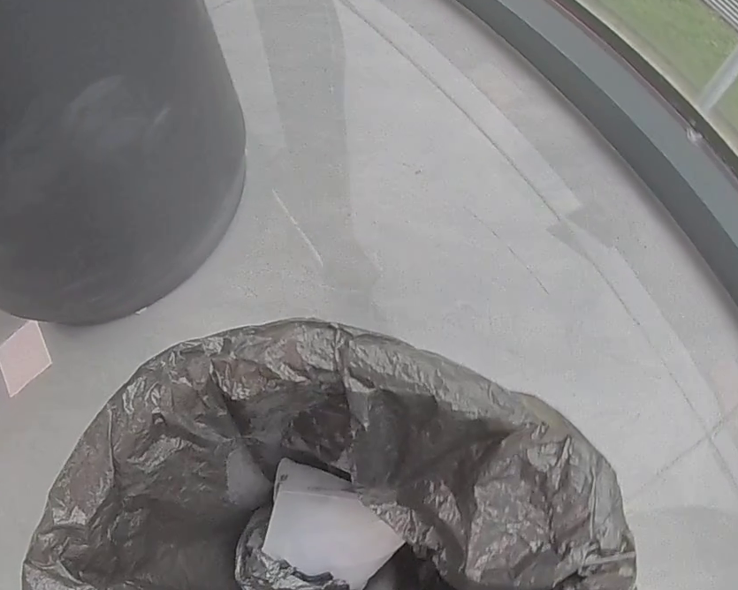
What is the range offset of the surface at (265, 110) behind the surface at (57, 282) in mm? No need to be exact. Leave out the unit.
=> 189
What's the distance from my viewpoint to the surface at (352, 258) in mm? No need to be exact. Leave out the unit.
=> 434
What is the depth value of the surface at (661, 92) in mm? No need to be exact. Leave out the unit.
=> 450
